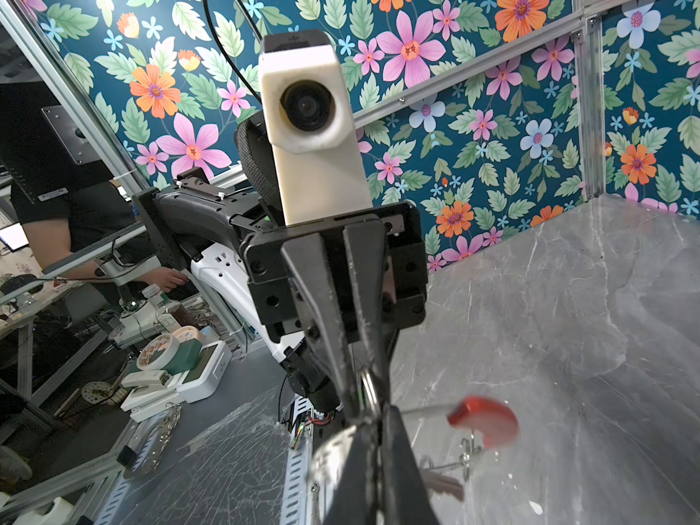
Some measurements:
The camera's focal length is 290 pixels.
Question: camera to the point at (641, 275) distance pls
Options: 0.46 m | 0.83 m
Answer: 0.46 m

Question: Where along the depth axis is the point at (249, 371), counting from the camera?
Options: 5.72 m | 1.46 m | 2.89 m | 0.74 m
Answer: 0.74 m

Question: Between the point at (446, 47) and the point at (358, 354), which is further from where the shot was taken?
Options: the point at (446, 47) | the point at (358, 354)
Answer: the point at (446, 47)

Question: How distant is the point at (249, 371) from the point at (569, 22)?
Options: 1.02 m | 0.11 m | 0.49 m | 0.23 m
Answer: 1.02 m

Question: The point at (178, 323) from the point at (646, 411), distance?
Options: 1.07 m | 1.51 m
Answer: 1.07 m

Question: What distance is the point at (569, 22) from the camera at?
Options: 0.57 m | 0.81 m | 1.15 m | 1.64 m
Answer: 0.57 m

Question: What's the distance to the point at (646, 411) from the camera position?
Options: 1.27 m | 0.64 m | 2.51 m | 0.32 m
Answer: 0.32 m

